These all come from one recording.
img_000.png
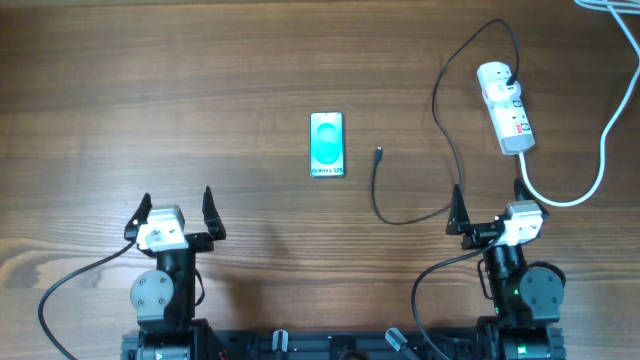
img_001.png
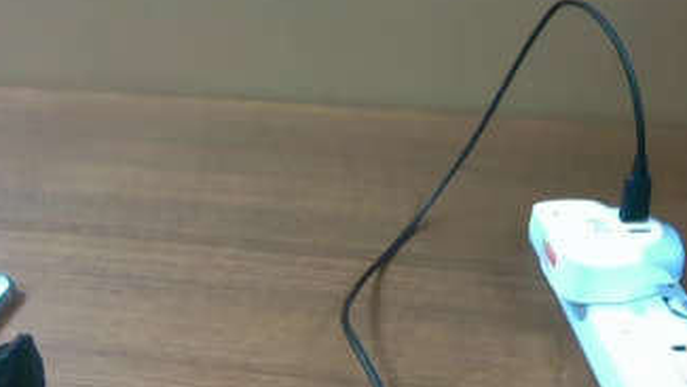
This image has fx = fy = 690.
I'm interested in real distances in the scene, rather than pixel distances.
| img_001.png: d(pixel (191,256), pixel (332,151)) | 17 centimetres |
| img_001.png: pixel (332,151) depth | 57 centimetres |
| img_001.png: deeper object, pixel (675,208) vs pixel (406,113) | pixel (406,113) |
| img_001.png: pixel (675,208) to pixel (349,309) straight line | 26 centimetres |
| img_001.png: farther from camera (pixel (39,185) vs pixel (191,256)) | pixel (39,185) |
